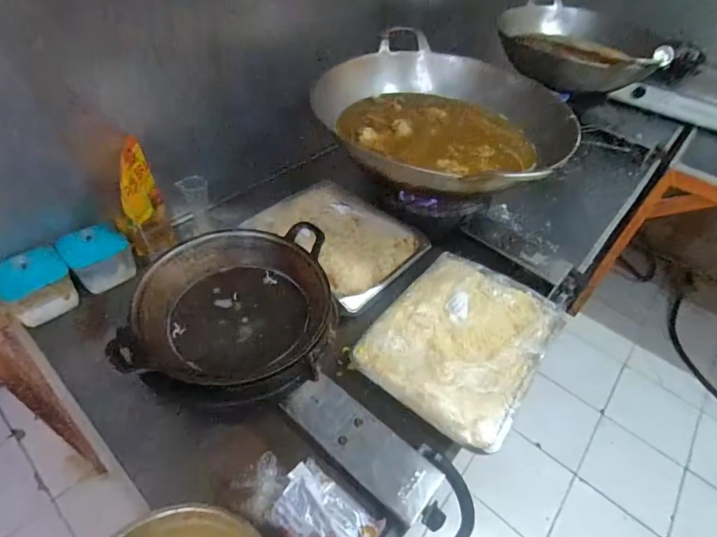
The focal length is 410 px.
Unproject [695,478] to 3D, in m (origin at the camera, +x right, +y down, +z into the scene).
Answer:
(1.178, 0.735, 1.427)

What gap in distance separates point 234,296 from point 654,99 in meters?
1.777

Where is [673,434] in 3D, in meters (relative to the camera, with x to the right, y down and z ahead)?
(1.175, 0.620, 1.523)

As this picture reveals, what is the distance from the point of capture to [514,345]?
741 millimetres

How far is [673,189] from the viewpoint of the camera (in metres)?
1.595

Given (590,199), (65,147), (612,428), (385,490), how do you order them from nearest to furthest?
(385,490)
(65,147)
(590,199)
(612,428)

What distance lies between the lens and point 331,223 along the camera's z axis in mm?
859

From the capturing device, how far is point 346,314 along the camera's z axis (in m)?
0.744

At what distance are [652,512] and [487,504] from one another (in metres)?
0.570

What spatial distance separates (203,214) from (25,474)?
1.123m

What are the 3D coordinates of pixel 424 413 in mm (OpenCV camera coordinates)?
(103, 224, 631)

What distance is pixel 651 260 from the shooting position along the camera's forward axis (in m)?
2.050

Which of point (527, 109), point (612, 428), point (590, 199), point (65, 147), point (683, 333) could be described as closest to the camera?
point (65, 147)

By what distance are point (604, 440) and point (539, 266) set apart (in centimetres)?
112.2

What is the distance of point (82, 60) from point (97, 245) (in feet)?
1.076

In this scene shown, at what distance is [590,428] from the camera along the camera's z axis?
1603 mm

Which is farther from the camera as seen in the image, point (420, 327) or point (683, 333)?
point (683, 333)

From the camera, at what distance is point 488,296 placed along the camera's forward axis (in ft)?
2.732

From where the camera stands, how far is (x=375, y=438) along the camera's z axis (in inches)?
23.17

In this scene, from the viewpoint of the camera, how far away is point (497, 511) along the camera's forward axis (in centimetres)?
136.8

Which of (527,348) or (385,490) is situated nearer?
(385,490)

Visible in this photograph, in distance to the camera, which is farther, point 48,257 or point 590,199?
point 590,199

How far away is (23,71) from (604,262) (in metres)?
1.925
